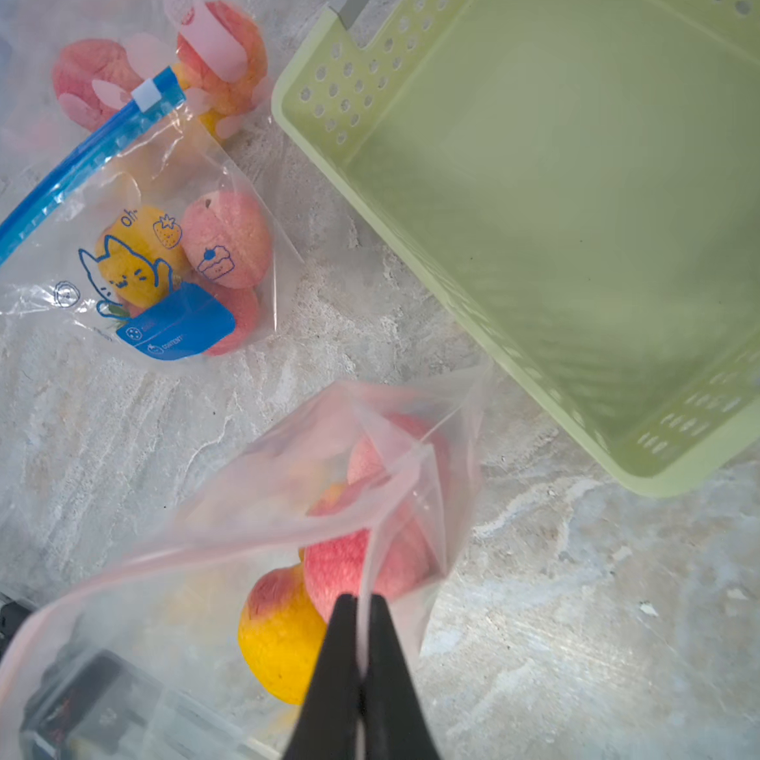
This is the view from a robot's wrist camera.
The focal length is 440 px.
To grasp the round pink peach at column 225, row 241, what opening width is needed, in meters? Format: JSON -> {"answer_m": 0.057}
